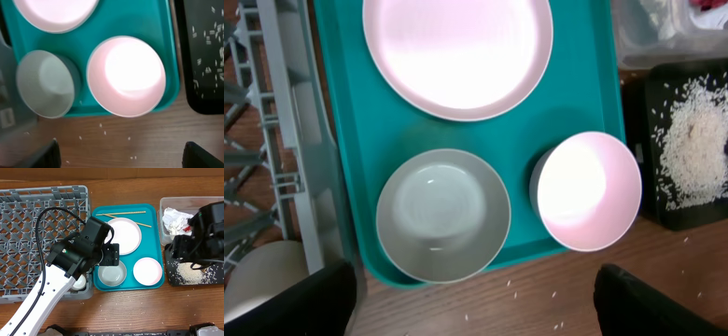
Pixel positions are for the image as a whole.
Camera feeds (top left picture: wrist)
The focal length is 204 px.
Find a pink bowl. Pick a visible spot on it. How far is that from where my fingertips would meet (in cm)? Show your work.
Where the fingertips would meet: at (120, 152), depth: about 9.5 cm
Pink bowl: at (125, 75), depth: about 34.1 cm
Forward = object depth - fingertip depth = 34.1 - 9.5 = 24.6 cm
Right of the fingertips: about 0.9 cm
Down from the fingertips: about -3.8 cm
Total distance = sqrt(forward^2 + right^2 + down^2) = sqrt(24.6^2 + 0.9^2 + (-3.8)^2) = 24.9 cm
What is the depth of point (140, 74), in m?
0.332
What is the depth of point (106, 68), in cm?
34.0
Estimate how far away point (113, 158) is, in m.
0.396
